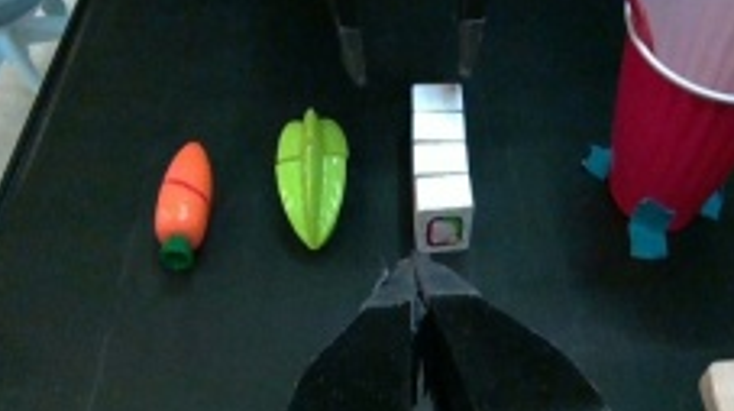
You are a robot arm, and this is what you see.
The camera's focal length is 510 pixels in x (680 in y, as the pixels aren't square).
To grasp the orange carrot at pixel (185,195), the gripper must open about 0.030m.
In camera coordinates, the red cup at pixel (729,40) has a depth of 0.318m.
The orange carrot at pixel (185,195) and the red cup at pixel (729,40) are 0.358m apart.
